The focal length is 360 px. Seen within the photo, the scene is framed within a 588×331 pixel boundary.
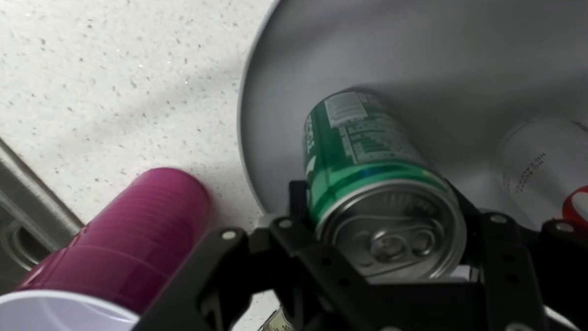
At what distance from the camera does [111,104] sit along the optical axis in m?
0.228

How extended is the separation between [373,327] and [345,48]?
161mm

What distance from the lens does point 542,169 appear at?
0.186 meters

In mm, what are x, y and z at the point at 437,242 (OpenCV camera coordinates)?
(54, 29, 134)

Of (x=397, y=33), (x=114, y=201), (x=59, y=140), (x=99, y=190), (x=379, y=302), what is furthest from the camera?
(x=99, y=190)

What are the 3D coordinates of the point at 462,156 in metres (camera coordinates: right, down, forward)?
(0.109, -0.006, 0.231)

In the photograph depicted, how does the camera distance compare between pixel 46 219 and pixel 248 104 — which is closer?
pixel 248 104

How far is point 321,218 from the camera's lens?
0.130 m

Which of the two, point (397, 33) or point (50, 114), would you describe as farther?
point (50, 114)

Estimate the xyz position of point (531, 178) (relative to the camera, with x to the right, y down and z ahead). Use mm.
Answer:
(128, 7, 191)

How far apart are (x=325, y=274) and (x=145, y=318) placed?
0.138ft

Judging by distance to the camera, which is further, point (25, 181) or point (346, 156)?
point (25, 181)

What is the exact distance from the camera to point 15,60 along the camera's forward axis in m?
0.215

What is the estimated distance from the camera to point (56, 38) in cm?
20.7

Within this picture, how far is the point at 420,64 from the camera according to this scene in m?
0.201

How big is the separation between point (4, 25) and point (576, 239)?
0.936 ft

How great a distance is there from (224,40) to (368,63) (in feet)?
0.269

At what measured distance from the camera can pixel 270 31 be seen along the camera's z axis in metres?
0.186

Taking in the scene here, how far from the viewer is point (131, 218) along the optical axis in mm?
196

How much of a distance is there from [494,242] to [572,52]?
6.27 inches

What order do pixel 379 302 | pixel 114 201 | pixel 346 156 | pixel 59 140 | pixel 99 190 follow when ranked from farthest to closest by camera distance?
pixel 99 190 > pixel 59 140 > pixel 114 201 > pixel 346 156 > pixel 379 302

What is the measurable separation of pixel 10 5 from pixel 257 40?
0.453ft

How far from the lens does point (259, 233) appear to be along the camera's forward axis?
0.126 m
